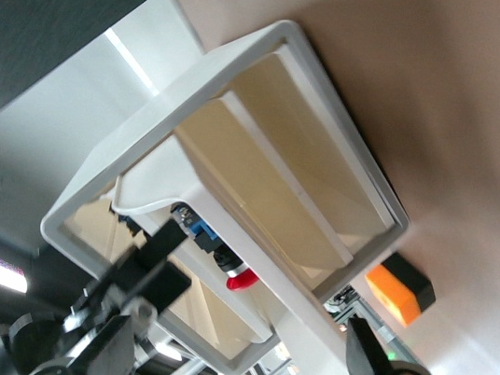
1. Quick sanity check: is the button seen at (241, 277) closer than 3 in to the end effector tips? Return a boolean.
false
